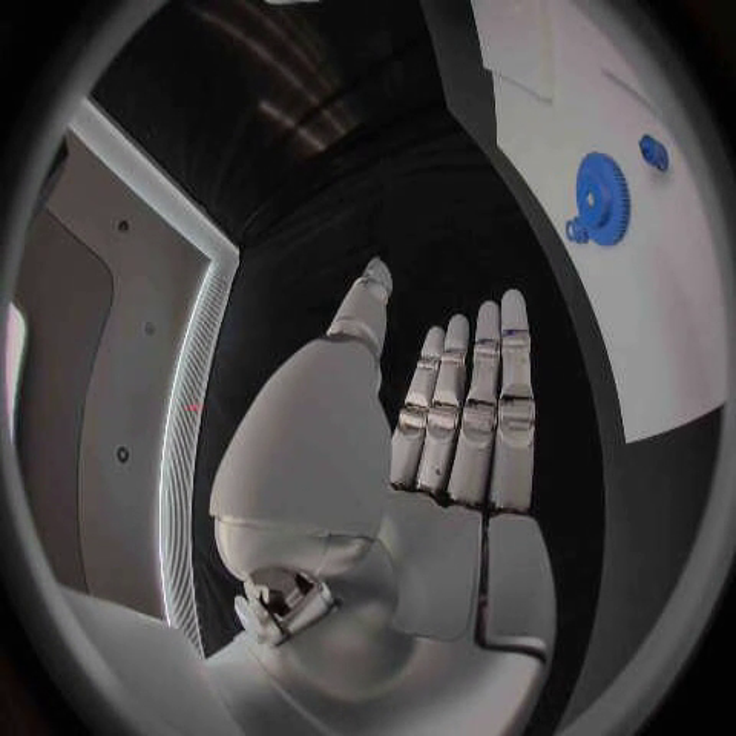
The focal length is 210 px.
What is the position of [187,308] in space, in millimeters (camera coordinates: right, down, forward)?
(-1384, -357, 1191)

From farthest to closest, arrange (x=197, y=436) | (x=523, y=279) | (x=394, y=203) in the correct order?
1. (x=197, y=436)
2. (x=394, y=203)
3. (x=523, y=279)

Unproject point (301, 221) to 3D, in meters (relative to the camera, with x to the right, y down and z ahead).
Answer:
(-0.451, -0.762, 1.184)

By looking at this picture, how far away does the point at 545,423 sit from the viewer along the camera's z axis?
0.40 m

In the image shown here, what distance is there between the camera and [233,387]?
1.11m

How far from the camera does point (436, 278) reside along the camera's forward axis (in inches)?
27.61

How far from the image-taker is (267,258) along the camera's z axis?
126.3 centimetres

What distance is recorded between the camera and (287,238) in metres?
1.21

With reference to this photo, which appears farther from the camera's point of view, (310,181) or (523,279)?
(310,181)

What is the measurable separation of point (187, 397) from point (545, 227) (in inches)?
73.51

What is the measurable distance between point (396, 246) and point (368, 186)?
0.44 metres

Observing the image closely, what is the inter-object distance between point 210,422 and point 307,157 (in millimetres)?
1529

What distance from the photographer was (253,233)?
1.42 meters

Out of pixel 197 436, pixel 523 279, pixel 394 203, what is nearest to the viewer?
pixel 523 279

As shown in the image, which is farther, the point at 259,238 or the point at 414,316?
the point at 259,238

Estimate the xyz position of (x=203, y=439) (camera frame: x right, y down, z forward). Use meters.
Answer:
(-1.222, 0.417, 1.193)

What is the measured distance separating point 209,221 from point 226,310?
670 millimetres

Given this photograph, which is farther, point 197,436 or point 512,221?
point 197,436

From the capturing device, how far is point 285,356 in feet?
3.07

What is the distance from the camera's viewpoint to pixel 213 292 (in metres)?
1.35

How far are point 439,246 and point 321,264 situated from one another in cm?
57.6

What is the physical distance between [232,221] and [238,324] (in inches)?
29.40

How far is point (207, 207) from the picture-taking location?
3.841 feet
